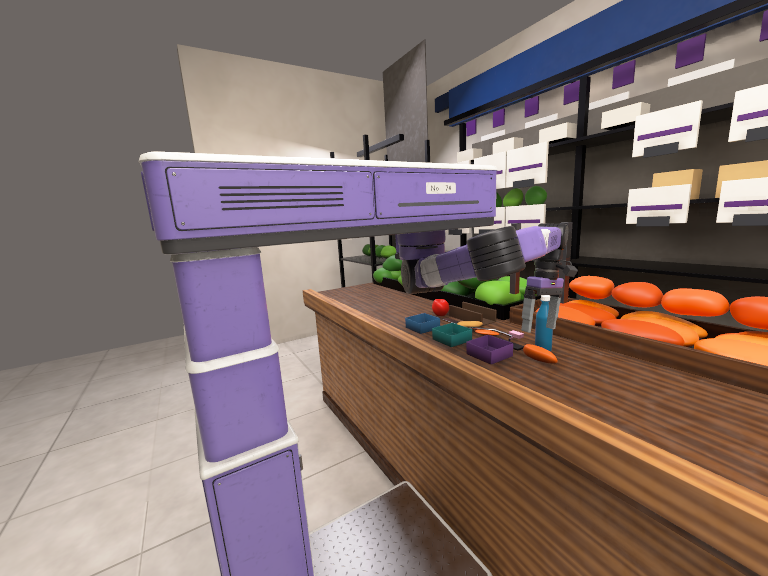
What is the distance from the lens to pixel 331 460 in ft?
6.360

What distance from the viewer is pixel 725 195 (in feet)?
5.321

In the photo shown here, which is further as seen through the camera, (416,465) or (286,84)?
(286,84)

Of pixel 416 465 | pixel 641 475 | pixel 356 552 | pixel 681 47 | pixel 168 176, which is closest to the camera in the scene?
pixel 168 176

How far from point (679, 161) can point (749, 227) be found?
1.780 feet

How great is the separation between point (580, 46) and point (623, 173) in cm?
106.4

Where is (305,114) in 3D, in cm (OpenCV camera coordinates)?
(-86.3, -190.7, 363.8)

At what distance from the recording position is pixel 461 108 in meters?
3.613

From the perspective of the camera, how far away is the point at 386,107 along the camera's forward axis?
3.548 meters

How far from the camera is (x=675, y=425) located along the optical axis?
78.6 cm

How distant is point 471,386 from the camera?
103.7 centimetres

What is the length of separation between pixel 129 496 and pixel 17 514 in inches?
20.56

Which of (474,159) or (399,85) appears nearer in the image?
(474,159)

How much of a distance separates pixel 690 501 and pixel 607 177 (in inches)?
97.04

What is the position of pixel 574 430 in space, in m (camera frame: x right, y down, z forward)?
(0.438, 0.328, 0.762)

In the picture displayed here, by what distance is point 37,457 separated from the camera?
211.7 centimetres

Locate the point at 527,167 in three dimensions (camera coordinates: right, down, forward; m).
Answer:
(1.077, -0.905, 2.485)

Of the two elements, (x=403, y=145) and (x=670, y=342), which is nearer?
(x=670, y=342)

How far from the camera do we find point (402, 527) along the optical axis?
4.226 ft

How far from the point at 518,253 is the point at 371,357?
4.058 ft

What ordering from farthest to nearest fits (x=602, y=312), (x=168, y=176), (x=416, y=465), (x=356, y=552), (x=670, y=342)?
(x=416, y=465), (x=602, y=312), (x=356, y=552), (x=670, y=342), (x=168, y=176)

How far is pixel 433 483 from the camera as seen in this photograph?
1438mm

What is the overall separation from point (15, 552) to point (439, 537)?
1.893m
